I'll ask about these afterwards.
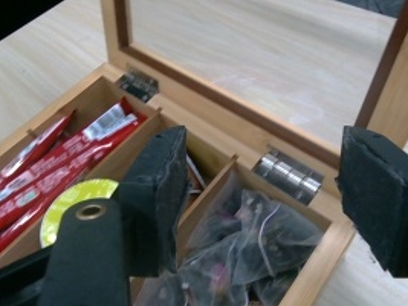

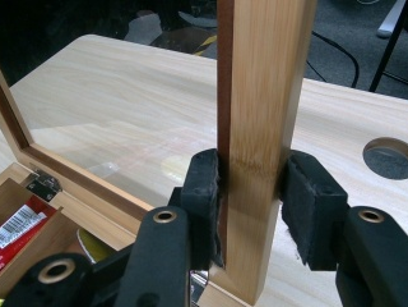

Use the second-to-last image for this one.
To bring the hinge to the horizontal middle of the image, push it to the left.
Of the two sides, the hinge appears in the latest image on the left.
